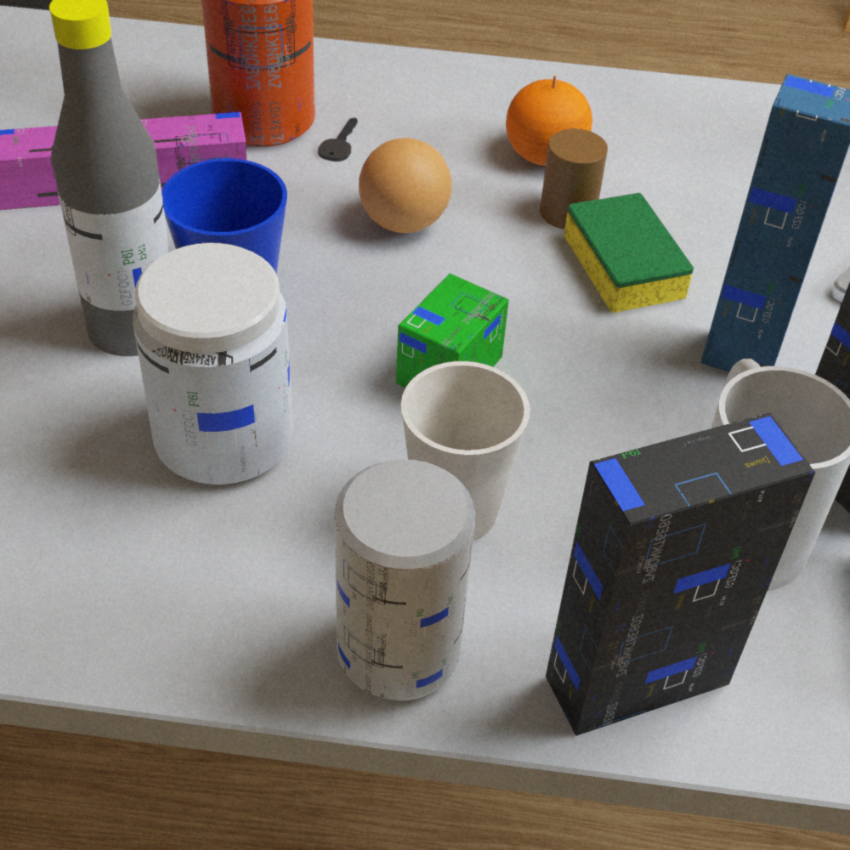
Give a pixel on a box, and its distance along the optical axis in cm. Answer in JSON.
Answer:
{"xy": [451, 329], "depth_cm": 78.3}

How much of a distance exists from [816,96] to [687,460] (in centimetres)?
27.2

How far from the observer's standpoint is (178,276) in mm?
699

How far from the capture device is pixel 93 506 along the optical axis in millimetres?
744

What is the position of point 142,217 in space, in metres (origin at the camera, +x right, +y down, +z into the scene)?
(-0.168, -0.123, 0.758)

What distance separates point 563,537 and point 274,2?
43.8 cm

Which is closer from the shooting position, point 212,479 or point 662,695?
point 662,695

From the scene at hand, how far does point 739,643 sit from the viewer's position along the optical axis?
25.46 inches

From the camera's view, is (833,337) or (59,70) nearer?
(833,337)

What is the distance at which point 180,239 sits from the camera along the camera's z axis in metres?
0.807

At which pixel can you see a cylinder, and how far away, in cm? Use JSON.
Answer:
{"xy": [571, 172], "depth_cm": 90.1}

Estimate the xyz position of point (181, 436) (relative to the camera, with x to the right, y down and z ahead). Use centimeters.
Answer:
(-13.8, 0.7, 72.6)

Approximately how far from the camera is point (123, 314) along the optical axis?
2.634 feet

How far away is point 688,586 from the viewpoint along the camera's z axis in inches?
22.96

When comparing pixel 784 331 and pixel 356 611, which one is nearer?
pixel 356 611

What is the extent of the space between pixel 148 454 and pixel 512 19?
2.294 metres

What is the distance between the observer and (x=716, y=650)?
2.109 feet

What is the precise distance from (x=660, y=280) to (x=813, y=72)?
210.4cm

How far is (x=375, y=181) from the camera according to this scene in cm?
88.5
